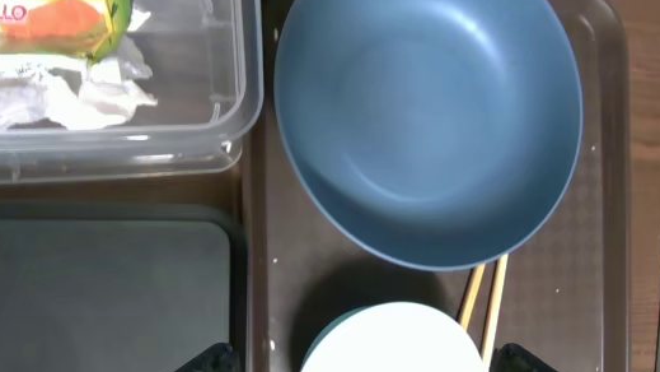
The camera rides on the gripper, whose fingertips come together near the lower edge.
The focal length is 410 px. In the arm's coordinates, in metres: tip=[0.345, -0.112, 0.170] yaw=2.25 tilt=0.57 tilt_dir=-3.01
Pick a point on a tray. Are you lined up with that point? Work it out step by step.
Tray: pixel (317, 278)
Going straight down, the gripper lands at: (273, 279)
Offset right in the image ~ 0.027 m
Offset up in the image ~ 0.000 m
Image right, in the arm's axes = (cos(yaw), sin(yaw)) = (cos(2.25), sin(2.25)) = (-0.628, 0.778)
Image up, in the arm's axes = (-sin(yaw), cos(yaw)) = (-0.778, -0.628)
Move = offset right * image right + offset up * image up = 0.027 * (-0.628, 0.778) + 0.000 * (-0.778, -0.628) = (-0.017, 0.021) m
Goal = tip + move = (0.345, -0.112) + (-0.017, 0.021) = (0.328, -0.091) m
Length of the move = sqrt((-0.017)**2 + 0.021**2) = 0.027 m
Lined up (within 0.02 m)? 0.027 >= 0.02, so no
